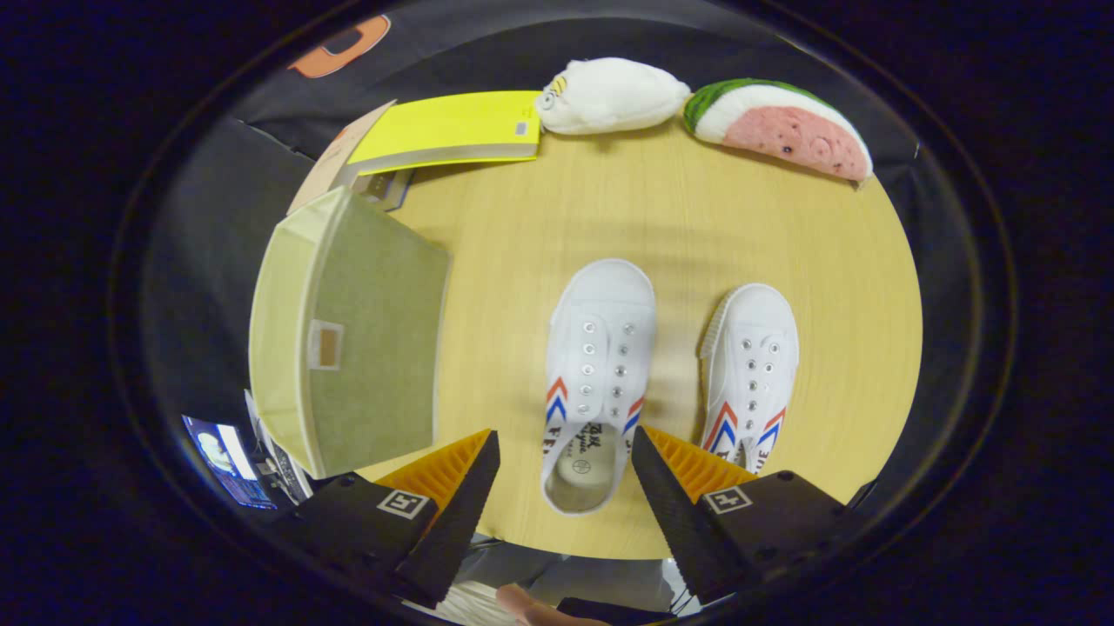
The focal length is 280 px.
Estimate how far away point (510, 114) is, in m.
0.275
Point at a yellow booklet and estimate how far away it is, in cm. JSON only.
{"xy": [470, 127], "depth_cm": 26.5}
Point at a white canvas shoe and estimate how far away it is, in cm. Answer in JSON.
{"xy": [605, 318], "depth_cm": 21.1}
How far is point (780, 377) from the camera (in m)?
0.163
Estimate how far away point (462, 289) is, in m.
0.287
